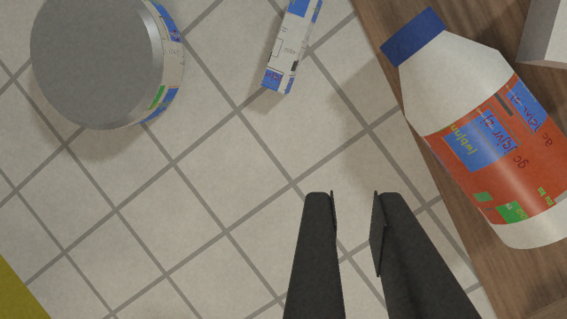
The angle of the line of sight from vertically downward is 16 degrees.
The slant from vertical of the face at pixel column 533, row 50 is 0 degrees.
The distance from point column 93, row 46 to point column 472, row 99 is 7.8 in.
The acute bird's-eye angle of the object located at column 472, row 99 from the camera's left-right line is 50 degrees.
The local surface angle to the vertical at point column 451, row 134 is 56 degrees.
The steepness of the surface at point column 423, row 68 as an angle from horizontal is 35 degrees.
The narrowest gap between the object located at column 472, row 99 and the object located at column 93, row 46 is 4.5 in.
